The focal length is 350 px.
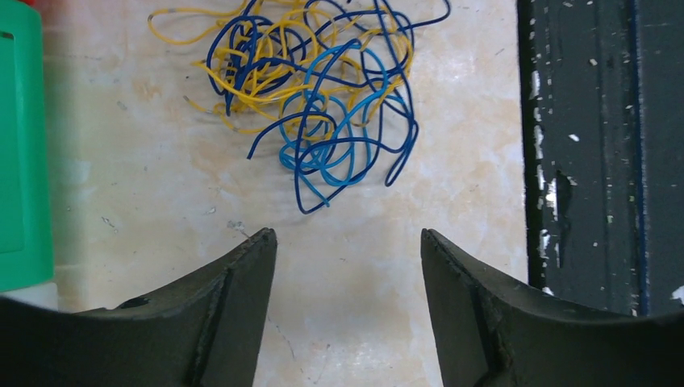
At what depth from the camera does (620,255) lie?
0.675ft

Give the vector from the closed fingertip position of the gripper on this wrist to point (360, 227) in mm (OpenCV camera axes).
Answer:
(7, 0, 44)

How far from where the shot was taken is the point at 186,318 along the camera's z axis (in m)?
0.068

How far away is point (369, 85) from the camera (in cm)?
19.3

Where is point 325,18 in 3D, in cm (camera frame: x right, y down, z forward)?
(-1.2, -9.6, 19.1)

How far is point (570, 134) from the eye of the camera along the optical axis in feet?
0.668

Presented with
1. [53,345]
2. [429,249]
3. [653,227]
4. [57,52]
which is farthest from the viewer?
[653,227]

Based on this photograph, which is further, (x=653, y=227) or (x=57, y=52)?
(x=653, y=227)

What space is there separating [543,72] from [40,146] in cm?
26.0

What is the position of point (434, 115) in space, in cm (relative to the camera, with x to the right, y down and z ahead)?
(4.9, -4.4, 19.7)

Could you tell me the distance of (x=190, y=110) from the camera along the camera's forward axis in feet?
0.604

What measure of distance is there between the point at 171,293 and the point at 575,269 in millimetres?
216

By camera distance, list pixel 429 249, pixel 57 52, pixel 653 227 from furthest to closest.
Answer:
pixel 653 227
pixel 57 52
pixel 429 249

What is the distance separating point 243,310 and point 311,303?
0.093 meters

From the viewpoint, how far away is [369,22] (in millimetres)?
193

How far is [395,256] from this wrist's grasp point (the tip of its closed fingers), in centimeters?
5.6

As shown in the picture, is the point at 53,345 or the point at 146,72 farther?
the point at 146,72

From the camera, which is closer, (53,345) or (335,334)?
(53,345)

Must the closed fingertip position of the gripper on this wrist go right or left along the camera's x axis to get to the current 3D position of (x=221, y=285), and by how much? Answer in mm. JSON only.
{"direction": "left", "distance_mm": 32}

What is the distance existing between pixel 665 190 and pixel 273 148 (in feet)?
0.754

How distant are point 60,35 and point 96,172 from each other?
7.3 cm

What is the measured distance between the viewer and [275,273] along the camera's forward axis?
189mm

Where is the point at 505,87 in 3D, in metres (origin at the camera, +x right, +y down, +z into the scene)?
(0.092, -0.062, 0.202)

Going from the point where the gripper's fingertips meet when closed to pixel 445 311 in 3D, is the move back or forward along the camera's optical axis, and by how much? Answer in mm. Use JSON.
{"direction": "back", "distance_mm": 40}

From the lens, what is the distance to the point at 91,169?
7.06 inches

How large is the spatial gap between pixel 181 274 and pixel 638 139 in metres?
0.272

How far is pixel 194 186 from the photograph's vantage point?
0.185 meters
